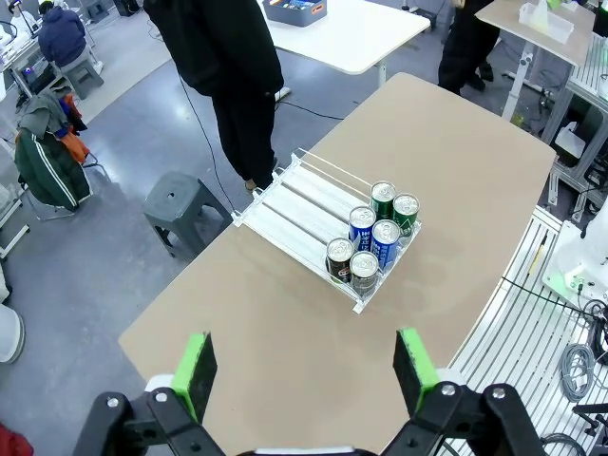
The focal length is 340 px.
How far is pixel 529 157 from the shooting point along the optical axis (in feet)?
2.720

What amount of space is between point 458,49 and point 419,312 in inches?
68.19

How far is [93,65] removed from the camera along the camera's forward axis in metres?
3.217

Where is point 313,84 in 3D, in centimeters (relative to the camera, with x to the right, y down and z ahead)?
(6.6, -114.1, 250.2)

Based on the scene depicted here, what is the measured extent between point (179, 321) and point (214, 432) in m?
0.263

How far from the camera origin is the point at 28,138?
152.0cm

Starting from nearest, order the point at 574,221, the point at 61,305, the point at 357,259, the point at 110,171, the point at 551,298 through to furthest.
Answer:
1. the point at 357,259
2. the point at 551,298
3. the point at 574,221
4. the point at 61,305
5. the point at 110,171

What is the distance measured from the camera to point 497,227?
739mm

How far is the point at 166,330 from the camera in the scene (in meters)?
0.718

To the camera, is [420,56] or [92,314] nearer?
[92,314]

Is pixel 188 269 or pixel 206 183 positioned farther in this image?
pixel 206 183

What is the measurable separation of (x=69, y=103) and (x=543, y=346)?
2.791 meters

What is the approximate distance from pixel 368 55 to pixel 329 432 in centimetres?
119.8

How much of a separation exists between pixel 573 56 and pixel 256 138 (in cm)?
156.3

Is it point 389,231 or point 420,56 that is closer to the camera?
point 389,231

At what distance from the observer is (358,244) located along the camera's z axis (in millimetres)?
677

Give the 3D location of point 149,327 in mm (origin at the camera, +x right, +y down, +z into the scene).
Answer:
(-364, 228, 725)

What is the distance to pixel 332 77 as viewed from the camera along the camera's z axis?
251.4 cm

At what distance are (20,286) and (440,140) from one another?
2.765m

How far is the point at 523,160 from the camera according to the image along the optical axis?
0.826 metres

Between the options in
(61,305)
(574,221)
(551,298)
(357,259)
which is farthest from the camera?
(61,305)

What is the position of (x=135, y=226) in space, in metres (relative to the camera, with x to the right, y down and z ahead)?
(-1.085, -0.024, 2.010)

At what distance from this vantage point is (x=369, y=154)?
891 millimetres
